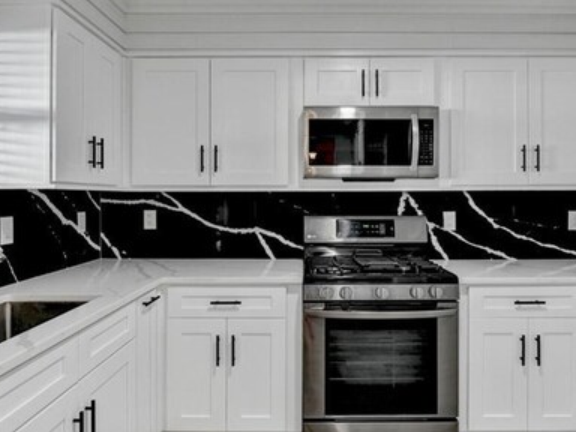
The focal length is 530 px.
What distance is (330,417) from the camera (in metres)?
2.64

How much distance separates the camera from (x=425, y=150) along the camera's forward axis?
2907 mm

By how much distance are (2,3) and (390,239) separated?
7.65ft

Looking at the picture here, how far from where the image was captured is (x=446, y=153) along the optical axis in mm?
2990

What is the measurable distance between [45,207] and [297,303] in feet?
4.53

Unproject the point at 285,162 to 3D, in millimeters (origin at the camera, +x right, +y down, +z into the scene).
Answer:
(-11, -306, 3024)

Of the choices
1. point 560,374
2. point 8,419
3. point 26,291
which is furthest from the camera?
point 560,374

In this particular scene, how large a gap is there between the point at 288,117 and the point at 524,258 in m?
1.71

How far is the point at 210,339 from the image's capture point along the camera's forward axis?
270 cm

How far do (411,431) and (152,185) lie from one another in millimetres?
1889

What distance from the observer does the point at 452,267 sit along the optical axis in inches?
116

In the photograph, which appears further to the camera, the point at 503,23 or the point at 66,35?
the point at 503,23

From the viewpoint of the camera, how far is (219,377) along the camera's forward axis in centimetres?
271

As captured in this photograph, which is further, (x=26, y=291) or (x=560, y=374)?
(x=560, y=374)

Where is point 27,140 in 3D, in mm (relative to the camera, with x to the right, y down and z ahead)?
(-1062, -312, 2188)

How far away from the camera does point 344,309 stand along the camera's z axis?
8.56 ft

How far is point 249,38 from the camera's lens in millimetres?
2970

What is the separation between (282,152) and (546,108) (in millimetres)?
1524

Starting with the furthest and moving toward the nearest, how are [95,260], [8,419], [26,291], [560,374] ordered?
[95,260], [560,374], [26,291], [8,419]

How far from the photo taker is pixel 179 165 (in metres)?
3.06

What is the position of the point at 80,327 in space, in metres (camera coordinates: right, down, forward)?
(-0.68, 0.36, 1.78)

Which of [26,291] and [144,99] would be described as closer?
[26,291]

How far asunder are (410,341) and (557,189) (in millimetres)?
1338
